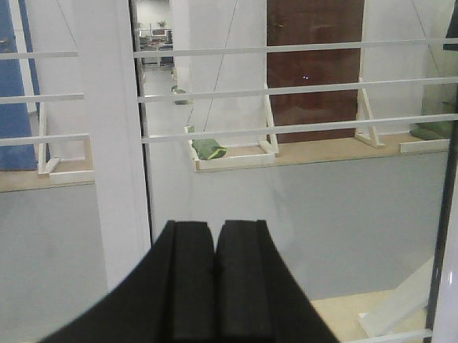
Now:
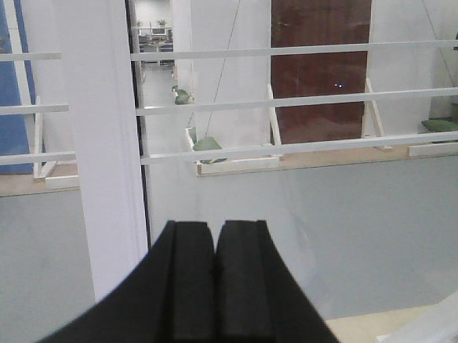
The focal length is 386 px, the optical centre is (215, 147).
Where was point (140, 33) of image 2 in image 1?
[141, 34]
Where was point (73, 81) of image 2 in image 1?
[87, 75]
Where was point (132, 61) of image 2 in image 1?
[135, 57]
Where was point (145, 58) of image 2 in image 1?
[146, 56]
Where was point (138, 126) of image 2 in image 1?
[140, 112]
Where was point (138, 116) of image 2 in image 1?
[140, 104]
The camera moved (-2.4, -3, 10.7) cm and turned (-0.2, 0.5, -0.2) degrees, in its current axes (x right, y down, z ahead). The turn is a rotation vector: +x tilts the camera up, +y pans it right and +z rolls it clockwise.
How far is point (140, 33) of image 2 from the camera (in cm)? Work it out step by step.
Same point in image 1: (141, 34)
Lens distortion: small
Without the rotation = (141, 34) rotated by (0.2, -0.5, 0.2) degrees = (138, 32)
Shift in x = 138 - 140 = -2 px, too small to triangulate
Depth by eye ~ 52.7 cm
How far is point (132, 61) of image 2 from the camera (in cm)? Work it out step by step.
Same point in image 1: (135, 57)
Lens distortion: small
Without the rotation = (135, 57) rotated by (0.2, -0.5, 0.2) degrees = (132, 55)
Shift in y = 55 - 61 = -6 px, too small to triangulate
Depth by eye ~ 47.5 cm
